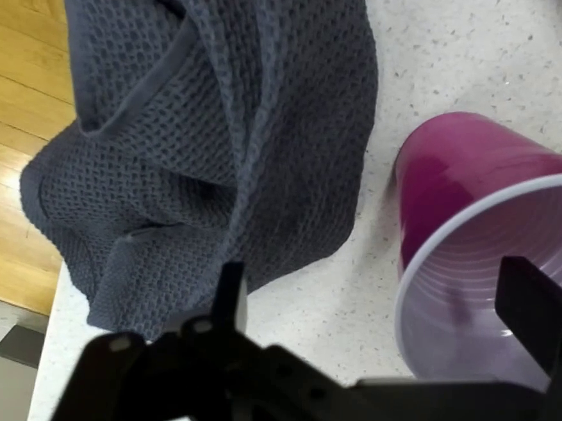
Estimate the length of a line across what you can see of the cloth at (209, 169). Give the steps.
Real span ≈ 17.0 cm
Endpoints: (24, 169), (361, 169)
Span in pixels = 361 − 24 = 337 px
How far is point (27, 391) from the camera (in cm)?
131.6
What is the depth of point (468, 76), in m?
0.224
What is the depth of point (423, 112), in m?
0.234
